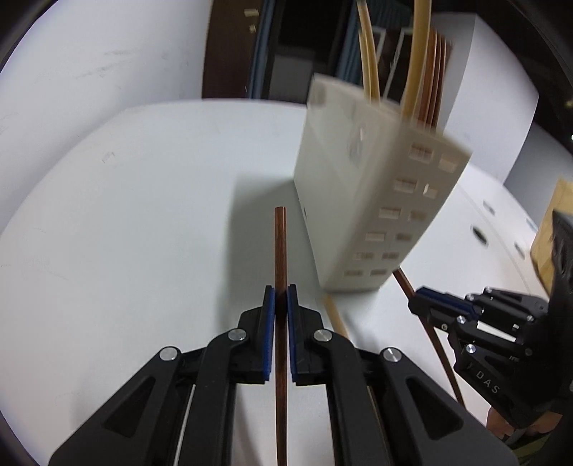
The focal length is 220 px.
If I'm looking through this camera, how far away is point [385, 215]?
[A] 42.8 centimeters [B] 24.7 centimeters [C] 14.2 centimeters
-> C
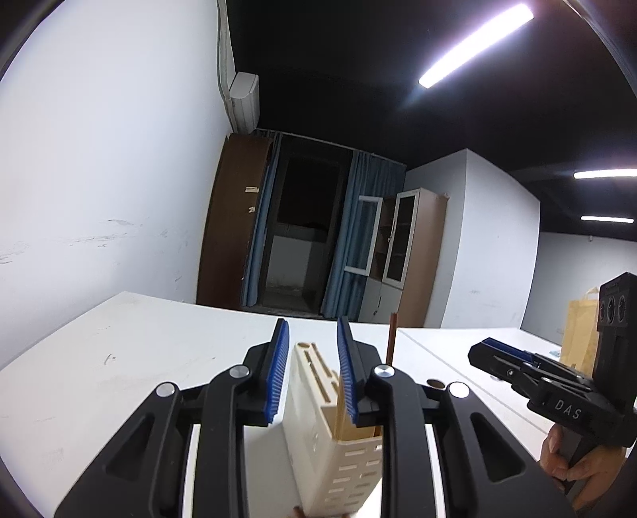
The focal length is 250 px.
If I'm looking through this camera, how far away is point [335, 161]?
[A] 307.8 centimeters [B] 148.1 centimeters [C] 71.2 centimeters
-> A
